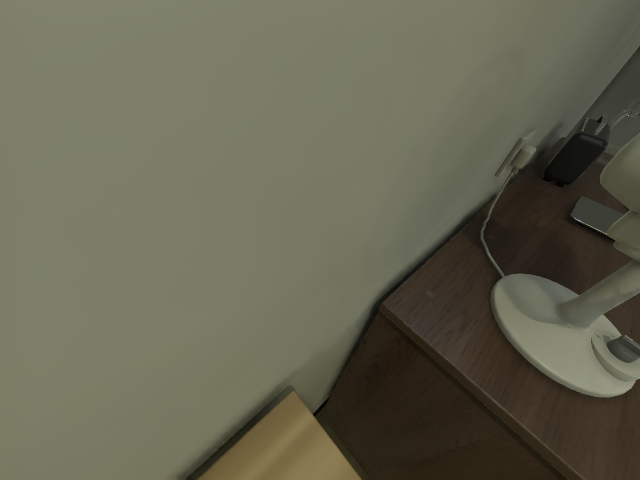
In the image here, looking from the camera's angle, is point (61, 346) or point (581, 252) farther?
point (581, 252)

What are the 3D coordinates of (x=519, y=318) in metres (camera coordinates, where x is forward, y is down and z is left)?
(0.422, 0.126, -0.319)

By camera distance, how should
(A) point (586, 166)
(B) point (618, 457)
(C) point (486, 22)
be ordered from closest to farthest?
(C) point (486, 22) < (B) point (618, 457) < (A) point (586, 166)

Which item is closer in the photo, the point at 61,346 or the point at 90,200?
the point at 90,200

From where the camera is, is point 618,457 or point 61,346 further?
point 618,457

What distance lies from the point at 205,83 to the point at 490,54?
21.8cm

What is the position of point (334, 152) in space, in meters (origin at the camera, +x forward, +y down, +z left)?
(0.135, -0.045, -0.007)

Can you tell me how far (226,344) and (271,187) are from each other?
0.118m

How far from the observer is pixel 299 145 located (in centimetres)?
11.5

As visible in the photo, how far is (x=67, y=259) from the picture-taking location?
0.077 m

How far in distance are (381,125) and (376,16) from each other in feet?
0.176

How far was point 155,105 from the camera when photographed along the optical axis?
0.229ft

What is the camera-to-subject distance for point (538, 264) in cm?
55.5

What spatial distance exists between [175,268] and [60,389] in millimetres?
64

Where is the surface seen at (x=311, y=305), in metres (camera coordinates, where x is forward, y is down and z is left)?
(0.248, 0.062, 0.008)

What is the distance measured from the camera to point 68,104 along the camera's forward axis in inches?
2.31

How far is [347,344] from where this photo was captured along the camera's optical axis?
53.9cm

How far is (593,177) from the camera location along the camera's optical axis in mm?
922

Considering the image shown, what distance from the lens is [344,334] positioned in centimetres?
45.1

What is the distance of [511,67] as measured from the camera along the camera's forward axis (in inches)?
9.50

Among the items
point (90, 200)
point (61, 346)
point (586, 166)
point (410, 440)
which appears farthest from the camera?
point (586, 166)

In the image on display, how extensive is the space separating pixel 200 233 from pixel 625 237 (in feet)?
1.580

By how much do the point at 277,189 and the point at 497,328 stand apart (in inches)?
18.36
